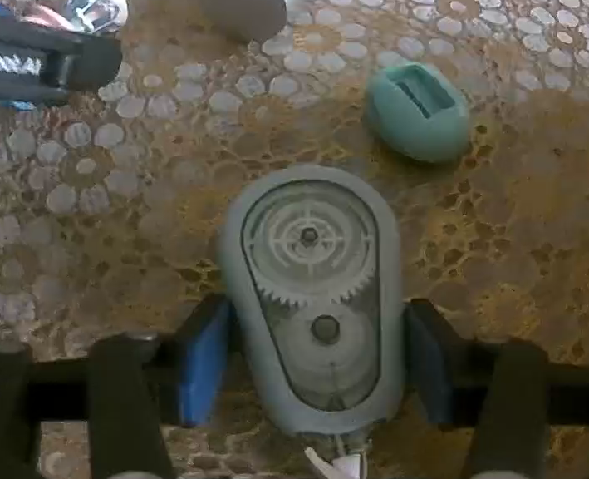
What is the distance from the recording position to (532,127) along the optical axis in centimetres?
21.4

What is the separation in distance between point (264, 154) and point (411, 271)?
0.065 meters

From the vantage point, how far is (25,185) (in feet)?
0.673

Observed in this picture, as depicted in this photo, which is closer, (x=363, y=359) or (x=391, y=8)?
(x=363, y=359)

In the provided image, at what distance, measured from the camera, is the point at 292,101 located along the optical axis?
0.223 metres

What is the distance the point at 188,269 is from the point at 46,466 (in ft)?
0.241

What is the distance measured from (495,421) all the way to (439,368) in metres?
0.033

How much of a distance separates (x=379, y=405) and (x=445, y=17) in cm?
18.0

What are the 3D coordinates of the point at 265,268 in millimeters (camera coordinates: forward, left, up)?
(145, 7, -7)

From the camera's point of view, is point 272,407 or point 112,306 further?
point 112,306

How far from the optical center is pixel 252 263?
146mm

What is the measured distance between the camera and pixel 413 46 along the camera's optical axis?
0.238 m

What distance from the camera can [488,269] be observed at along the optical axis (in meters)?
0.184

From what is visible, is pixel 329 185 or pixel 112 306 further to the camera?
pixel 112 306

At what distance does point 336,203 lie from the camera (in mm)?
150

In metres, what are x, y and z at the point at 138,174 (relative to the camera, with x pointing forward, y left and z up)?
(0.206, 0.053, 0.022)

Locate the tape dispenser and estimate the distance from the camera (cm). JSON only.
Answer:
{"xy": [312, 306], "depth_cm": 14.1}

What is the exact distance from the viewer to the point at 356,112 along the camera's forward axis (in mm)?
219
